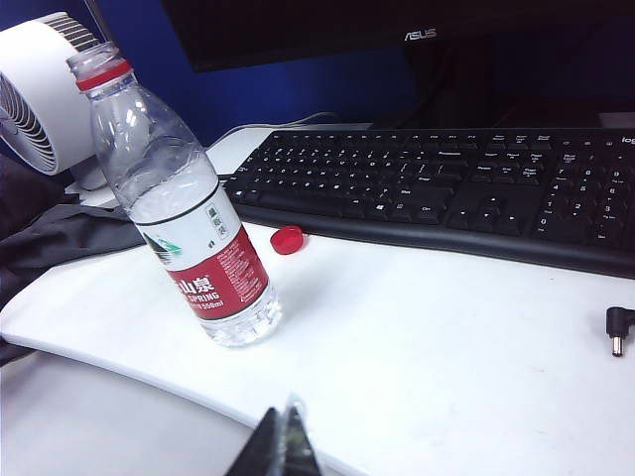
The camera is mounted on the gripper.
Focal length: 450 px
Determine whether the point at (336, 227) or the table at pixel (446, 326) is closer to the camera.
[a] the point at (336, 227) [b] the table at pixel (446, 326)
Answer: b
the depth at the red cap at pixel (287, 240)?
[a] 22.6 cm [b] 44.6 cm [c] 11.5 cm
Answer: b
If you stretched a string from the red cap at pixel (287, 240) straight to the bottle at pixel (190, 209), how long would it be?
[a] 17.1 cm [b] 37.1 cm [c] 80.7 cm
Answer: a
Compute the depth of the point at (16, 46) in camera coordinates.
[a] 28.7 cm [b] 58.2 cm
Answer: b
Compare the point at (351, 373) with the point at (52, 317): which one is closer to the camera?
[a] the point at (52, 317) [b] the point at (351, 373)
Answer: b
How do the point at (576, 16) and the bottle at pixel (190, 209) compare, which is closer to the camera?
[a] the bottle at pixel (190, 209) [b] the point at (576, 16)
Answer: a
